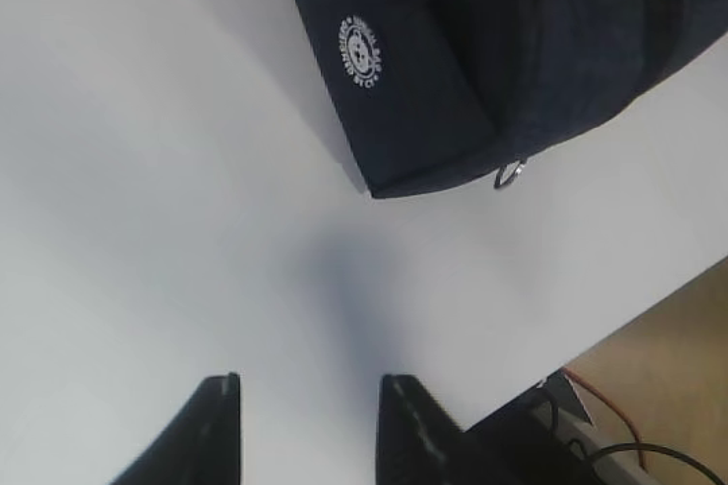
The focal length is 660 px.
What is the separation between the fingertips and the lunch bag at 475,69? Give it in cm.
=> 18.4
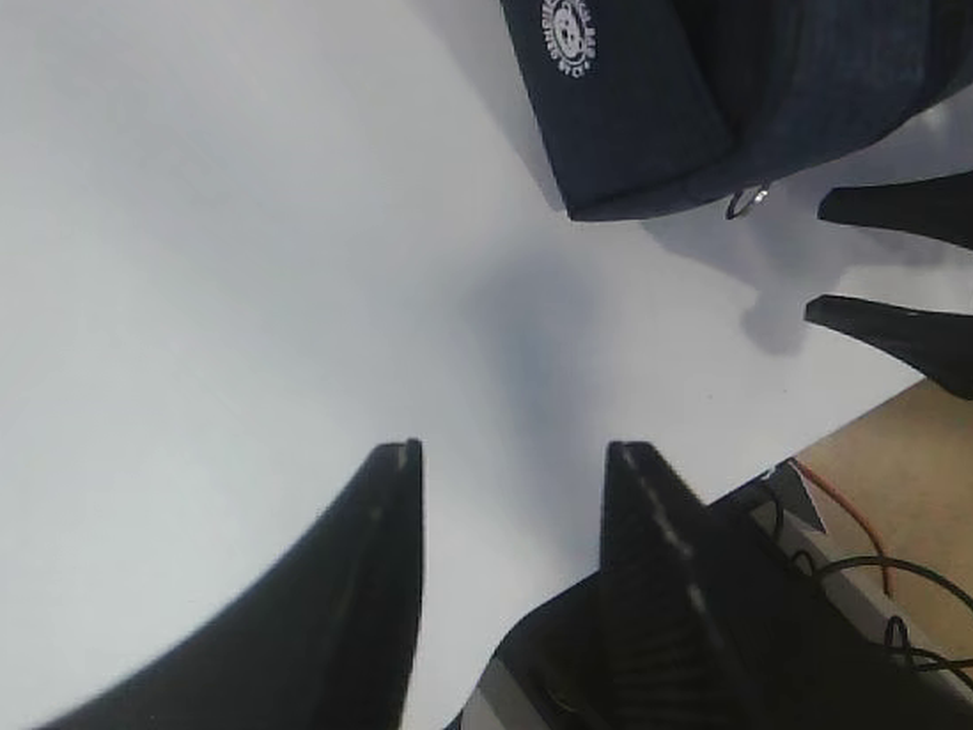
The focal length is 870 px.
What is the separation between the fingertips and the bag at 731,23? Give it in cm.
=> 18.3
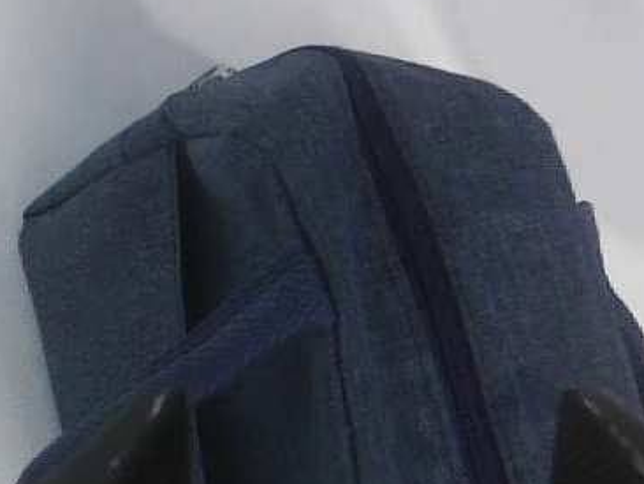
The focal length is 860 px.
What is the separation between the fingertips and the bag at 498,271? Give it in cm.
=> 10.4
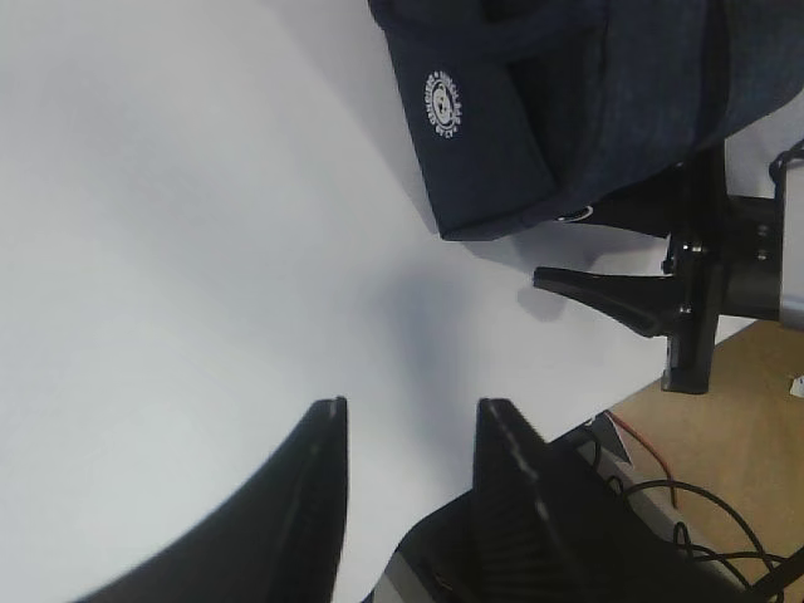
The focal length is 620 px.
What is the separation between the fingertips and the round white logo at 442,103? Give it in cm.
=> 24.4
